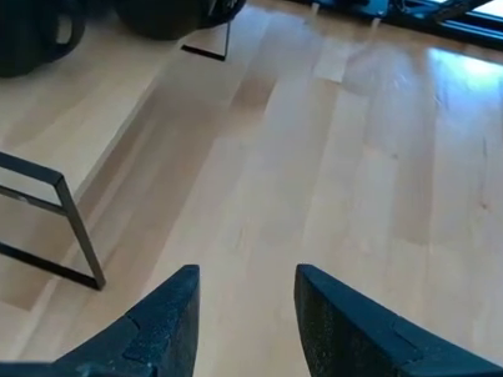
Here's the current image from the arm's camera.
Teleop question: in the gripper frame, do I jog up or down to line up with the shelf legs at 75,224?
down
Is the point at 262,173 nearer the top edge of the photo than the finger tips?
Yep.
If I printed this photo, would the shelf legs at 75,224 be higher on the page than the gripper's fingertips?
Yep.
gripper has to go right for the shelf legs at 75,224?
Nope.
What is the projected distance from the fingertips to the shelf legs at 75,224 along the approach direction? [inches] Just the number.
7.4
